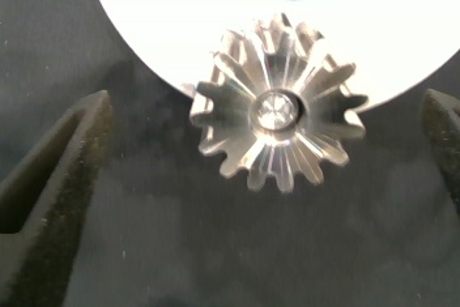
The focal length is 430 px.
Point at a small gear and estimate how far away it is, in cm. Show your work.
Location: (275, 105)
Endpoints: (249, 170), (320, 34)
Apparent size = √((320 − 249)² + (170 − 34)²) = 153 px
Actual size ≈ 4.3 cm
Depth = focal length × actual size ÷ apparent size = 430 × 4.3 ÷ 153 = 12.1 cm
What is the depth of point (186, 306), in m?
0.21
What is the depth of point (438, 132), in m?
0.12
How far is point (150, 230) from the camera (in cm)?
18.9
